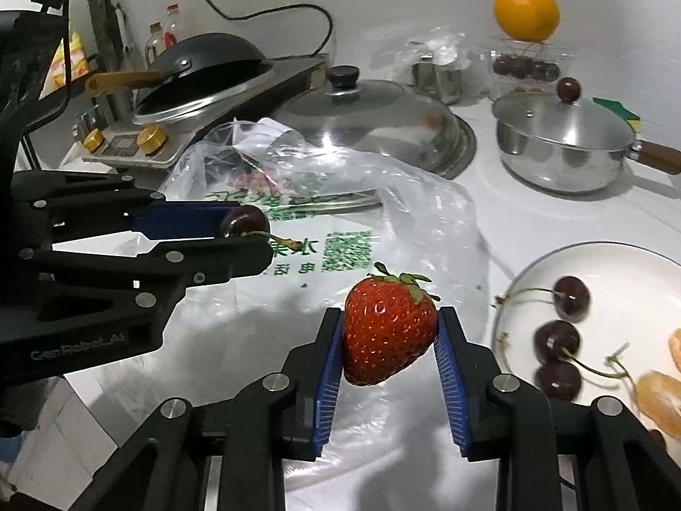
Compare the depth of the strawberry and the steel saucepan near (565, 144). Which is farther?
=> the steel saucepan
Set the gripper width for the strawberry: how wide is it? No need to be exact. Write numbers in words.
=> three centimetres
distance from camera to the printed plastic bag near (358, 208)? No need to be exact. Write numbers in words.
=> thirty-four centimetres
